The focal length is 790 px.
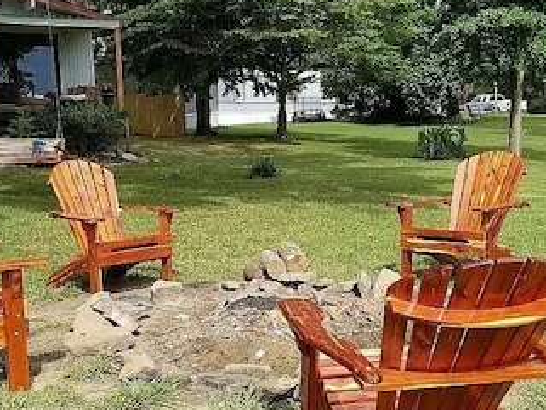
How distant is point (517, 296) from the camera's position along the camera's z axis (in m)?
2.20

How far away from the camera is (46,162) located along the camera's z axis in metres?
15.0

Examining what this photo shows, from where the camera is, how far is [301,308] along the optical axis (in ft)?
9.61

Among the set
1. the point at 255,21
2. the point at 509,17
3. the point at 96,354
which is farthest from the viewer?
the point at 255,21

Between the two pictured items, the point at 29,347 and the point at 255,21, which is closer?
the point at 29,347

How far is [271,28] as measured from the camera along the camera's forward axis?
1969 cm

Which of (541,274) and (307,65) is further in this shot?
(307,65)

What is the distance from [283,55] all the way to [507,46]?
6.65 metres

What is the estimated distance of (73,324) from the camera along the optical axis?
4.36 metres

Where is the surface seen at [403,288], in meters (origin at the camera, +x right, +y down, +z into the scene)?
(0.37, 0.24, 2.26)

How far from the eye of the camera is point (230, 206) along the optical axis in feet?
32.2

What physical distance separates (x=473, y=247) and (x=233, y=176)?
8381 mm

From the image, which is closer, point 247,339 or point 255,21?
point 247,339

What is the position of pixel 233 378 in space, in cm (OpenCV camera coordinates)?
(-18, 80, 362)

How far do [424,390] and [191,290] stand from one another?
282cm

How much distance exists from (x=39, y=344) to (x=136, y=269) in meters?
2.14

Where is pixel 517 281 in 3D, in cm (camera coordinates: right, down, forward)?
(66, 21, 218)

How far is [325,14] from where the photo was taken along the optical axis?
19.9 meters

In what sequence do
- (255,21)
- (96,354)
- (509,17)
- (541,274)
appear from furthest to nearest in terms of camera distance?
(255,21)
(509,17)
(96,354)
(541,274)

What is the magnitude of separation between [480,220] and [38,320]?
3145 millimetres

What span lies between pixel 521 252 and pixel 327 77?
66.9 ft

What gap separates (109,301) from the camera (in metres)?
4.60

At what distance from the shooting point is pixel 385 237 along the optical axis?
25.1 ft
